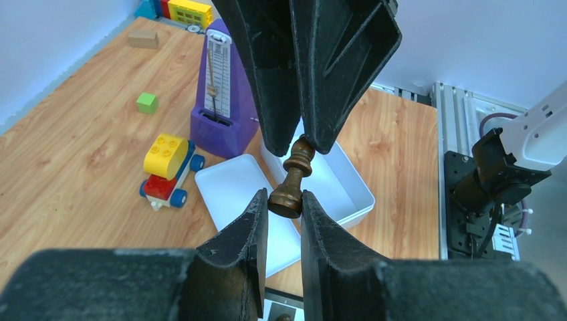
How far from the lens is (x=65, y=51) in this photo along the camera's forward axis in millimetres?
533

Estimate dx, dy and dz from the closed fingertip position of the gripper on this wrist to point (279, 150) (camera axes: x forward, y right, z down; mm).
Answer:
(15, -4, -24)

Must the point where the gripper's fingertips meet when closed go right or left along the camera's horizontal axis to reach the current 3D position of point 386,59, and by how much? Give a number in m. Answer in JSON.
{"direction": "right", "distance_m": 0.055}

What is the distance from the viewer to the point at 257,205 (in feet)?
0.392

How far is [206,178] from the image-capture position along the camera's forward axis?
0.454 metres

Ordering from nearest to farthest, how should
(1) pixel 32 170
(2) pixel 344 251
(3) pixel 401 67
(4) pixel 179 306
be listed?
(4) pixel 179 306 < (2) pixel 344 251 < (1) pixel 32 170 < (3) pixel 401 67

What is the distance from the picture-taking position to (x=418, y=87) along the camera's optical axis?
0.700m

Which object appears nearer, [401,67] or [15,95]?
[15,95]

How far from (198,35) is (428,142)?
548 millimetres

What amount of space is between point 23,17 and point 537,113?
2.447 ft

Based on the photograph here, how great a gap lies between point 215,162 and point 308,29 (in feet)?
1.240

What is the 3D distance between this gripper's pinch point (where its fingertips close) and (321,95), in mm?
53

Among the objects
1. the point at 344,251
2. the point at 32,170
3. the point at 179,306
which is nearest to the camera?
the point at 179,306

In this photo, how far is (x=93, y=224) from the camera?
393mm

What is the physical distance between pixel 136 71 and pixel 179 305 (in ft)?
2.085

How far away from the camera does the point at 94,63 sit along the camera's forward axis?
0.558 m

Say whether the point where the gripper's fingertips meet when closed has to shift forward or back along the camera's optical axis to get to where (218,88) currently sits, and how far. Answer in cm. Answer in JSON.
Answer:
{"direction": "forward", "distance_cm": 25.5}

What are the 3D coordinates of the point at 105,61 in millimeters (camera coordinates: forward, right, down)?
(566, -363, -200)

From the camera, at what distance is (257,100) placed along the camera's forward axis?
0.524 feet

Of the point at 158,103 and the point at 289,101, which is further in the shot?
the point at 158,103

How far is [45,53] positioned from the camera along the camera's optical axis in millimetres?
501

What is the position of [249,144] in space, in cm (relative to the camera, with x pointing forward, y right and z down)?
(50.7, -6.9, -3.3)

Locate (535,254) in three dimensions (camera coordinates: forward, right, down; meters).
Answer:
(0.465, 0.401, 0.149)

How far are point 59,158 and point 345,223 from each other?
17.42 inches

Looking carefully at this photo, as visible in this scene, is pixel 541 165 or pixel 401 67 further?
pixel 401 67

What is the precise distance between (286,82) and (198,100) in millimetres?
305

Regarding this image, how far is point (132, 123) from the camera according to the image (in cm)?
49.5
